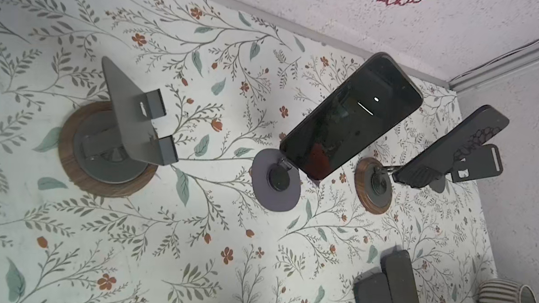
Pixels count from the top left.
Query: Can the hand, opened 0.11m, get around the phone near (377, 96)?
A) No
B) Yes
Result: B
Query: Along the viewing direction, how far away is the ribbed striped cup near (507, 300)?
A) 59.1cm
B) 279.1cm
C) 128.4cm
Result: A
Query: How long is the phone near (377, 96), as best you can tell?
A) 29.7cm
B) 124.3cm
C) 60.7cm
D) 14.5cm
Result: D
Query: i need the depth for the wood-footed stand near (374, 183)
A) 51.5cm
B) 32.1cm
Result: A
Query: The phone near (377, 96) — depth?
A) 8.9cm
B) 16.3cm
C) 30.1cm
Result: C
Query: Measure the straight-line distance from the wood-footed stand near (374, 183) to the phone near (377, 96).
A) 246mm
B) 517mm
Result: A
